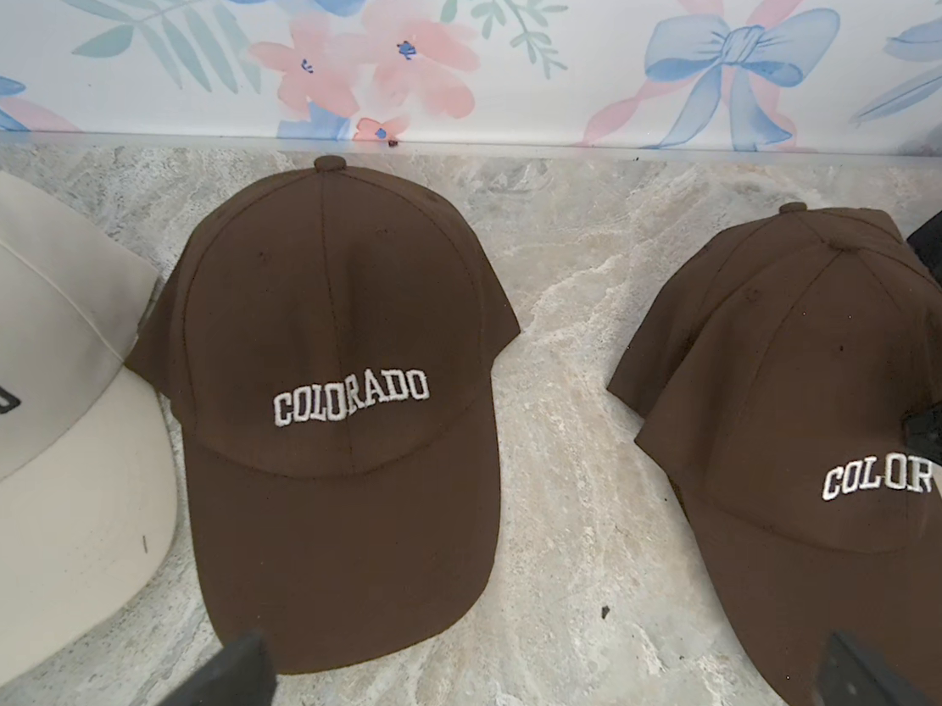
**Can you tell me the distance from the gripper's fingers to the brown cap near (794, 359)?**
23.1 centimeters.

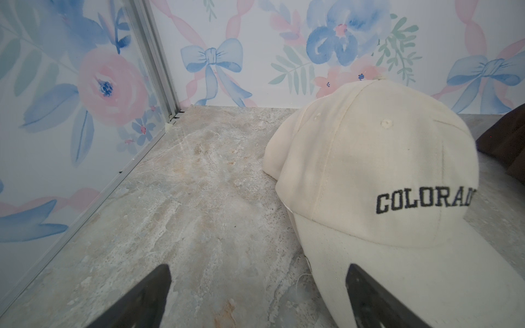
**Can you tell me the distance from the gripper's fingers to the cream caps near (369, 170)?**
11.1 centimeters.

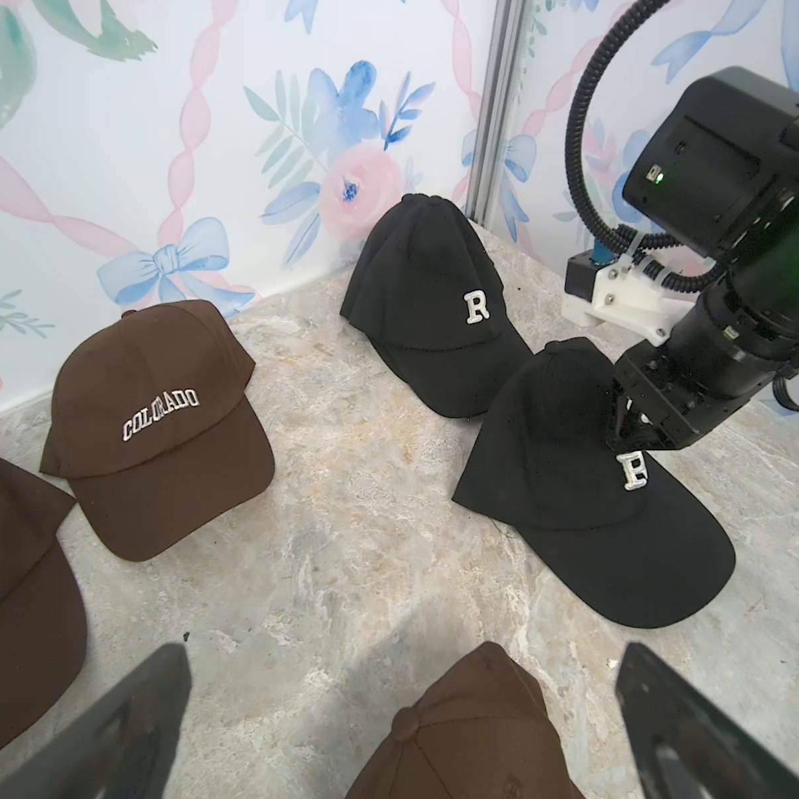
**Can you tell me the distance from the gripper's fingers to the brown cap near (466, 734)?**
17.7 centimeters.

